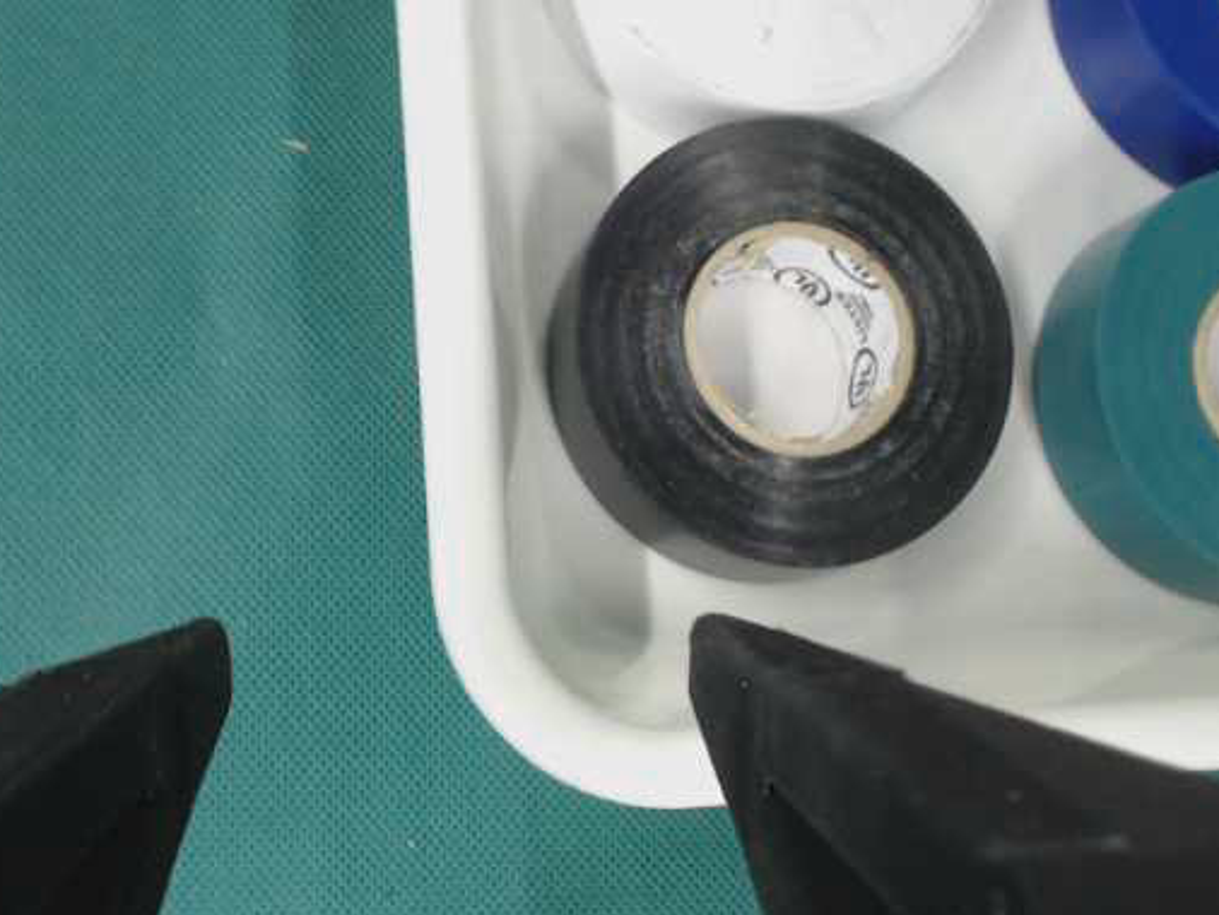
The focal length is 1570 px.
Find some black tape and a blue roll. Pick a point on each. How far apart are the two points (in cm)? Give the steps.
Black tape: at (692, 487), depth ≈ 23.3 cm
Blue roll: at (1135, 403), depth ≈ 24.5 cm
Difference across the image ≈ 7.3 cm
Depth difference = 24.5 - 23.3 = 1.2 cm
Total distance = √(difference across the image² + depth difference²) = √(7.3² + 1.2²) = 7.4 cm
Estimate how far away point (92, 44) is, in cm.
24.9
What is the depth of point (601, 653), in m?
0.24
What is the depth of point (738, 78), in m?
0.24
